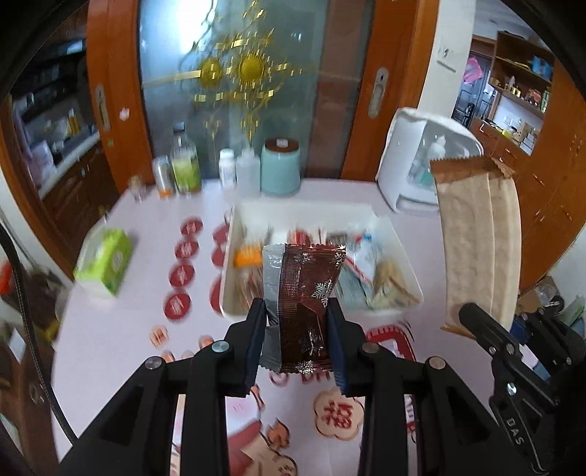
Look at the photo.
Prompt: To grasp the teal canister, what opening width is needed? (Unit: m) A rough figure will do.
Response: My estimate is 0.10 m.

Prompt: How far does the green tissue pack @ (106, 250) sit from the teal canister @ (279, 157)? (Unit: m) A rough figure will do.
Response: About 0.44 m, straight-line.

